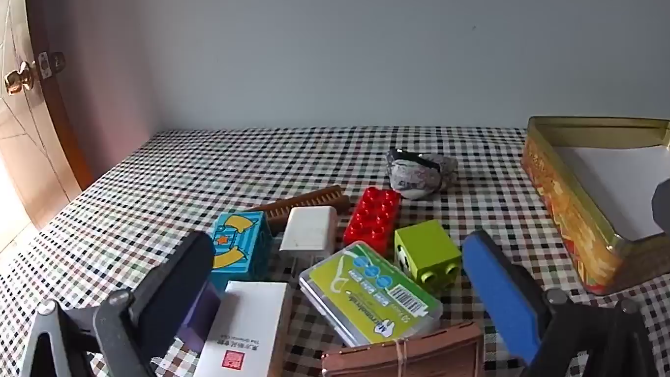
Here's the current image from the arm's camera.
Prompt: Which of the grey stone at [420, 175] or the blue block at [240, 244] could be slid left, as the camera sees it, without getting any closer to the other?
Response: the blue block

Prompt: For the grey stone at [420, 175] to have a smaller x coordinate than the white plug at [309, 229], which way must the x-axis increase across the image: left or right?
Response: left

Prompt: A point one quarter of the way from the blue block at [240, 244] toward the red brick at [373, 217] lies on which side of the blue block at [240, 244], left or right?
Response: right

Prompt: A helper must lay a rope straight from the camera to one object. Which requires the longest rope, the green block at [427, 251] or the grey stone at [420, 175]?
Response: the grey stone

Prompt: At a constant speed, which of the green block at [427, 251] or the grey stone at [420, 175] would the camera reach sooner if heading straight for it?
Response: the green block

